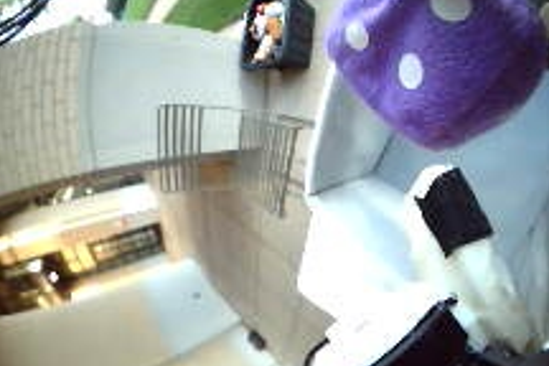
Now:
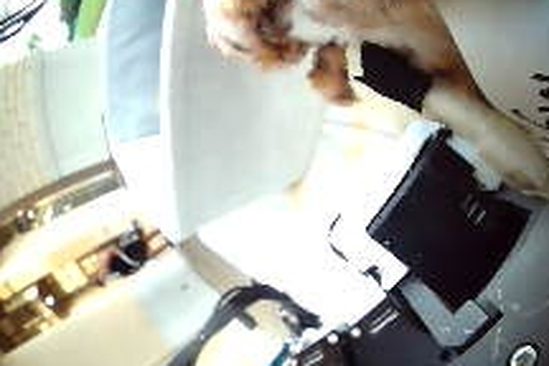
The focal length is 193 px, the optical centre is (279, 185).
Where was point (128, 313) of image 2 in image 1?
[133, 311]
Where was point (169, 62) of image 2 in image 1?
moved
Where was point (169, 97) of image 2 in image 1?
moved
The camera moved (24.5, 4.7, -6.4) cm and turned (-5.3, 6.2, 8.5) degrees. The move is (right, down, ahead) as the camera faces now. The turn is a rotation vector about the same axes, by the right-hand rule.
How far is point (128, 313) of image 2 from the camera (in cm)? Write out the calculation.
Same point in image 1: (133, 311)
Lens distortion: too large to triangulate
Depth ≈ 261.6 cm
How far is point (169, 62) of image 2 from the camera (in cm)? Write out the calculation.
Same point in image 1: it moved, so can't triangulate
Depth ≈ 6.1 cm
